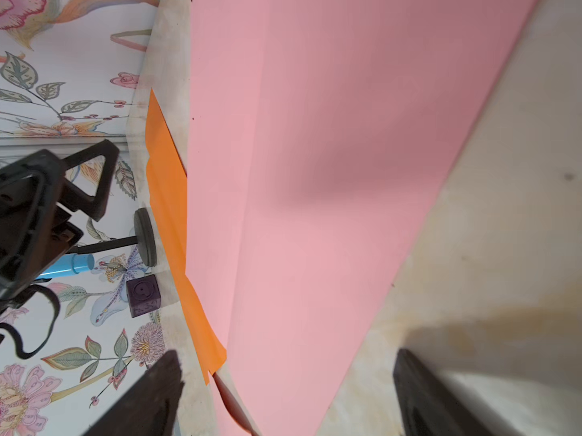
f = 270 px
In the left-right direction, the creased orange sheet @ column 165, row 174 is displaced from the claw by 0.154 m to the left.
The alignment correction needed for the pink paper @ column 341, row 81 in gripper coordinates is 0.019 m to the right and 0.086 m up.
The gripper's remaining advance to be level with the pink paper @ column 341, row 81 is 0.046 m.
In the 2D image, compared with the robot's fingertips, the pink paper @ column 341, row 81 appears higher.
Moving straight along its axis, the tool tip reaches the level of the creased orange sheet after 0.259 m.
